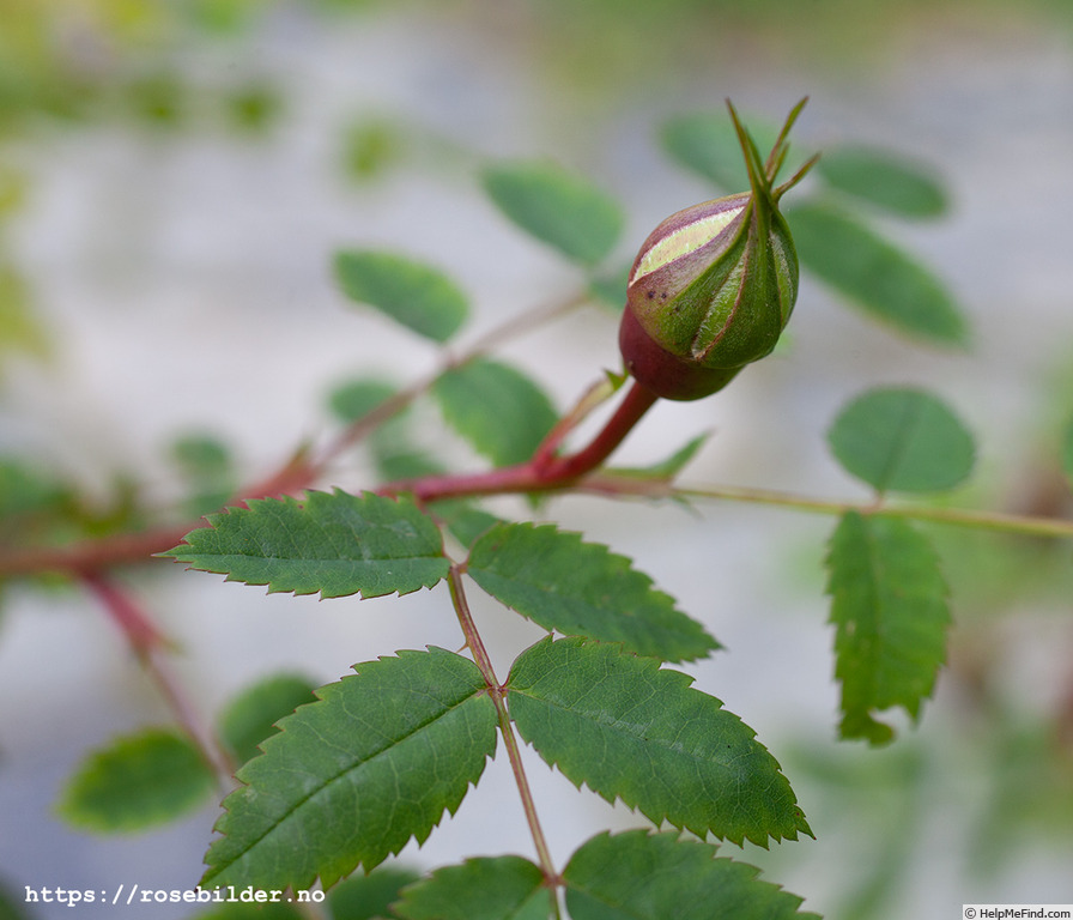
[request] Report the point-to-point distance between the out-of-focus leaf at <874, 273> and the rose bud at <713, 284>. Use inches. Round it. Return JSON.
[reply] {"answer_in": 2}
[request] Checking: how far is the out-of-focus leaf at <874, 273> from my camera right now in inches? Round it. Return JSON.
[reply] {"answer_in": 6}
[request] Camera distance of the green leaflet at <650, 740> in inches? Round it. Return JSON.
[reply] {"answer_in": 4}
